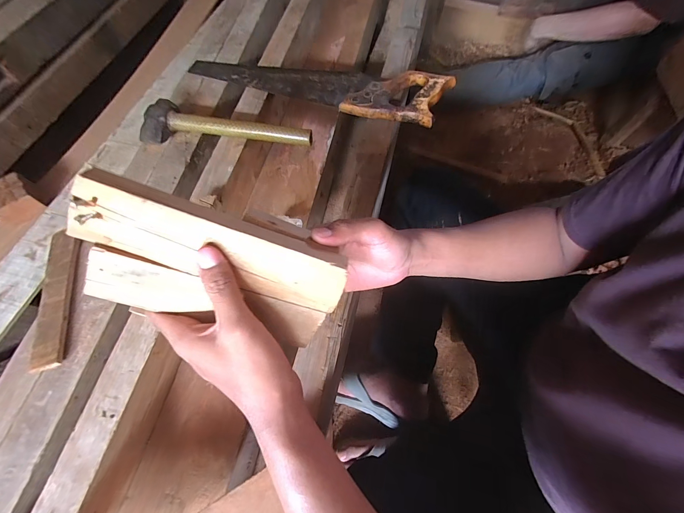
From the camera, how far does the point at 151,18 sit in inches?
36.54

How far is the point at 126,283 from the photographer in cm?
23.1

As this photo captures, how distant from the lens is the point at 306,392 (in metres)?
0.364

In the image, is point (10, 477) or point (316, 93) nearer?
point (10, 477)

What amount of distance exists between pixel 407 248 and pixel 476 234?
10.7cm

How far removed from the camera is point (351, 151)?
61.6 centimetres

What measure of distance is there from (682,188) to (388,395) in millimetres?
552

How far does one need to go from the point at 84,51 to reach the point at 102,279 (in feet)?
3.053

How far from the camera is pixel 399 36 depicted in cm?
64.1

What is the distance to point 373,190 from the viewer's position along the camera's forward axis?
0.494 m

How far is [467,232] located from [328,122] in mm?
400

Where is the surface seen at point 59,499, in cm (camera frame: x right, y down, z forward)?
(-30.4, 26.2, 32.7)

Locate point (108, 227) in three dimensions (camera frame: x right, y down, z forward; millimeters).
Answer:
(-162, -20, 211)

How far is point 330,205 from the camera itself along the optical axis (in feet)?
1.947

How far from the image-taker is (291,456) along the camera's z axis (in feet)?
0.711

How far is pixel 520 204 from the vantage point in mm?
941

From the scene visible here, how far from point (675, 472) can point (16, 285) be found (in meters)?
0.918

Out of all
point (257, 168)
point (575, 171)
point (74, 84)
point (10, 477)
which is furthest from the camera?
point (575, 171)

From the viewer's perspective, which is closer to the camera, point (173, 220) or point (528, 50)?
point (173, 220)

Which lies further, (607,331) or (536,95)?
(536,95)

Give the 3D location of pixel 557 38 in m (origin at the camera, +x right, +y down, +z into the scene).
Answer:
(0.676, -0.683, 0.954)

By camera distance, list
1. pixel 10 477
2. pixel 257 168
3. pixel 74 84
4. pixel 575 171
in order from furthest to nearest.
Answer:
pixel 575 171 > pixel 74 84 > pixel 257 168 > pixel 10 477

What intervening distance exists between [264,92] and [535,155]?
940 mm
